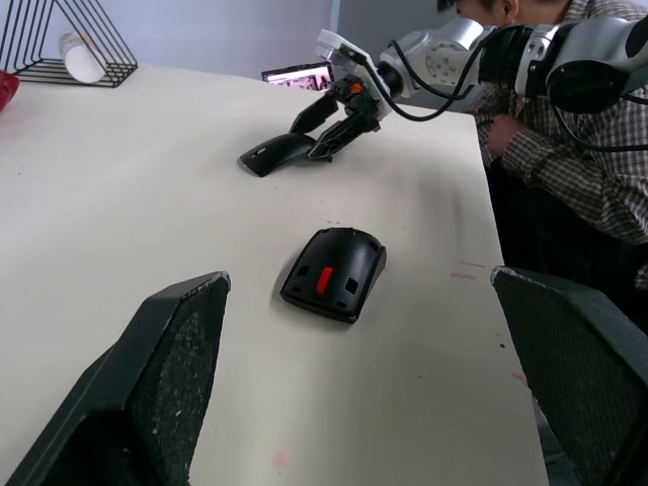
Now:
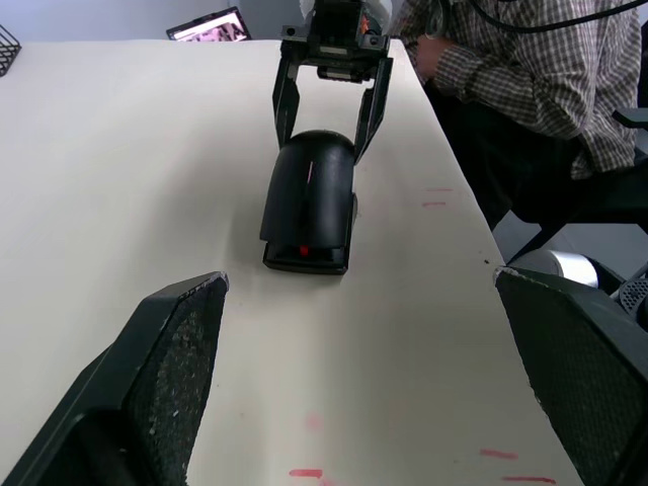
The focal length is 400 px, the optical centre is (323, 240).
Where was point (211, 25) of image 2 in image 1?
[302, 74]
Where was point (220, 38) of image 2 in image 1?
[308, 86]
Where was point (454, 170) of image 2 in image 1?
[493, 248]
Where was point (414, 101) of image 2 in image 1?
[471, 175]
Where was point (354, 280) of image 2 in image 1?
[363, 332]
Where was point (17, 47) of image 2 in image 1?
[135, 66]
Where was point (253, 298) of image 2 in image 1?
[264, 324]
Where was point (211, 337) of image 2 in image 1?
on the gripper
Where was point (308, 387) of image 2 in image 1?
[289, 422]
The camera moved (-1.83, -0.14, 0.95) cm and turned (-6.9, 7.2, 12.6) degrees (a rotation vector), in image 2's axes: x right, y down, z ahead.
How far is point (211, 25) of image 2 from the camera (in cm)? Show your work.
Same point in image 1: (302, 74)
Lens distortion: small
With the camera's turn undone = (302, 74) rotated by (6.9, -7.2, -12.6) degrees = (204, 26)
Disparity in x = 204 - 211 = -7 px, too small to triangulate
Estimated depth: about 106.9 cm
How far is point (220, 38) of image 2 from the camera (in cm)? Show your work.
Same point in image 1: (308, 86)
Lens distortion: small
With the camera's turn undone = (308, 86) rotated by (6.9, -7.2, -12.6) degrees = (214, 38)
Disparity in x = 214 - 220 = -6 px, too small to triangulate
Estimated depth: about 108.6 cm
